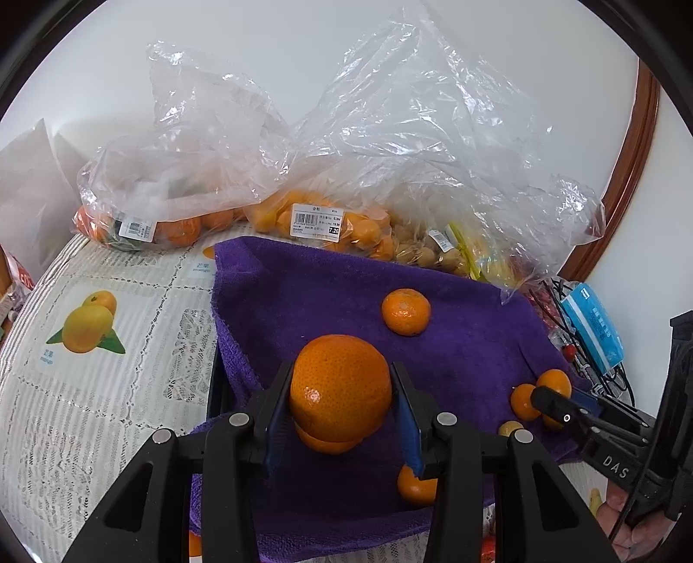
- Distance of the purple towel at 303,298 relative to the spot at 385,197?
- 5.4 inches
- Please tell me the depth of the big mandarin at 340,388 as seen from the camera.
- 3.5 inches
- Give me the range from the camera to the spot at 315,386.
- 3.6 inches
- Please determine how far apart the big mandarin at 340,388 and the spot at 519,270 are.
- 9.6 inches
- How much more remote from the camera is the purple towel at 303,298 than the spot at 335,397?
- 5.2 inches
- Which is farther from the spot the photo was taken from, the spot at 464,108 or the spot at 352,189?
- the spot at 352,189
